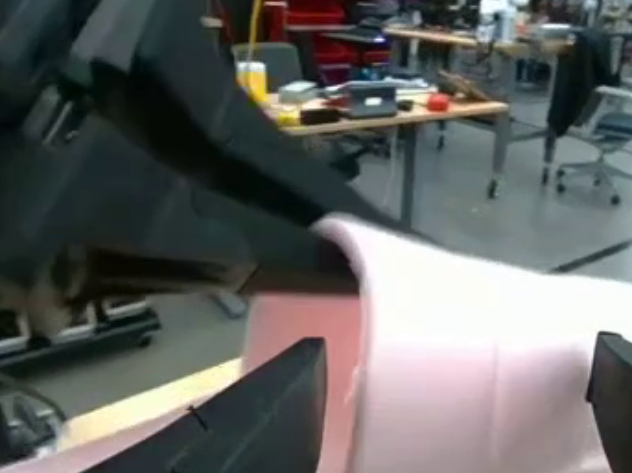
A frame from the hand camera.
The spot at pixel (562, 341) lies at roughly 11 centimetres from the camera.
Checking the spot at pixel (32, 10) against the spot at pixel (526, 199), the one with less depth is the spot at pixel (32, 10).
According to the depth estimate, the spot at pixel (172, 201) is 12 centimetres from the camera.
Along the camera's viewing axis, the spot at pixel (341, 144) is 305 centimetres out.
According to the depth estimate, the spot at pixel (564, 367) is 11 centimetres from the camera.
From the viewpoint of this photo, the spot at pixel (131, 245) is 11 centimetres away.
